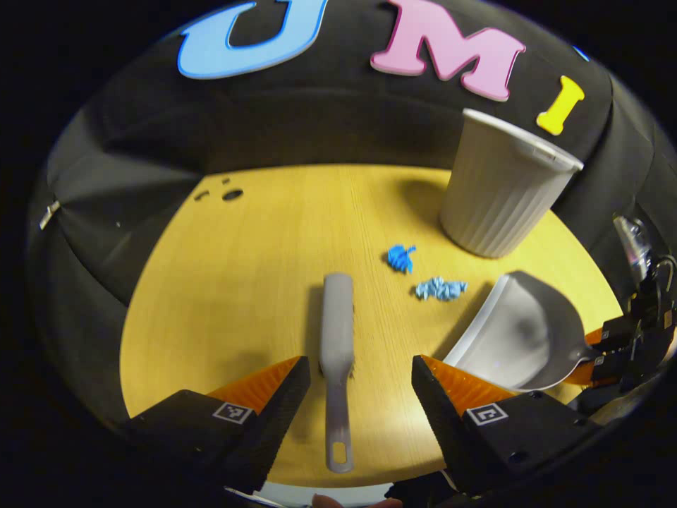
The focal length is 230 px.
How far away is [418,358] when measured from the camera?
0.13 m

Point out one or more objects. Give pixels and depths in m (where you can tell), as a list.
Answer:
- scraps (440,288): 0.288 m
- grey small broom (336,346)
- yellow desktop (228,282): 0.297 m
- white ribbed garbage bin (500,187)
- dustpan (517,331)

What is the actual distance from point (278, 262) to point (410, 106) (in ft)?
1.39

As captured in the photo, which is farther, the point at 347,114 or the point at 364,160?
the point at 364,160

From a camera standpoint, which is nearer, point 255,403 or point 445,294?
point 255,403

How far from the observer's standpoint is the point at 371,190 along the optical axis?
46.7 cm

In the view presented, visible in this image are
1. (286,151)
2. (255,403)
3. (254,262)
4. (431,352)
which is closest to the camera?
(255,403)

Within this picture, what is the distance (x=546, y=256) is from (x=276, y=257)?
0.57 meters

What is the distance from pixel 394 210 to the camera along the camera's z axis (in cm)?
42.2

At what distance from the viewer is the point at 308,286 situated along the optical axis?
298 mm

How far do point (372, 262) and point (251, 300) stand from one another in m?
0.18

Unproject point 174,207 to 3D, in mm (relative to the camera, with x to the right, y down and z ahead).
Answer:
(-413, -131, 444)

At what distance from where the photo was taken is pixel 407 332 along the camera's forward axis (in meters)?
0.25

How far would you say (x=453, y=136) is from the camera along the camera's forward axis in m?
0.44

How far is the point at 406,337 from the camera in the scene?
24.7 centimetres

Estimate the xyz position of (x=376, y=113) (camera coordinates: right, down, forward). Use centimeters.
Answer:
(6.9, -32.5, 37.3)

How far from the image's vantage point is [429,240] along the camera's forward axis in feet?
1.21

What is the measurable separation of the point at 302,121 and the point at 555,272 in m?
0.66
